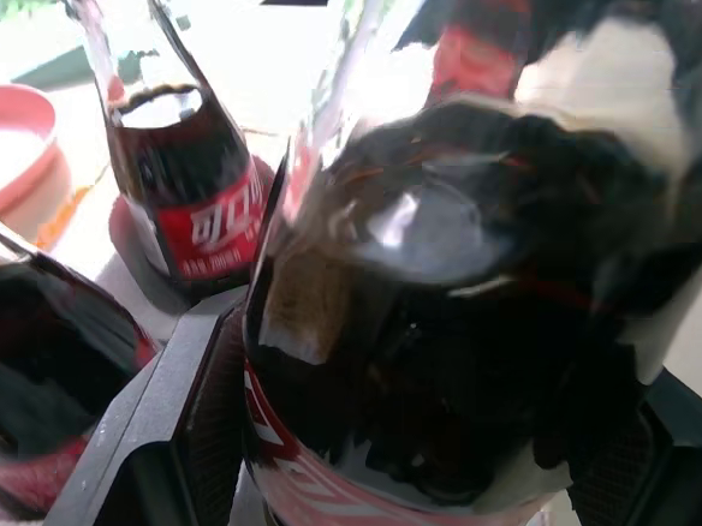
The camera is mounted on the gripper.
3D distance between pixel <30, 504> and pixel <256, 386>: 8cm
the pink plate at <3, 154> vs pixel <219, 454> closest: pixel <219, 454>
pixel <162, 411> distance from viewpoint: 6cm
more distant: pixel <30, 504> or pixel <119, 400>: pixel <30, 504>
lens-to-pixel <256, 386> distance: 6cm
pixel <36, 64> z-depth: 41cm
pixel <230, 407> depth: 7cm
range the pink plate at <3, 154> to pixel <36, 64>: 11cm
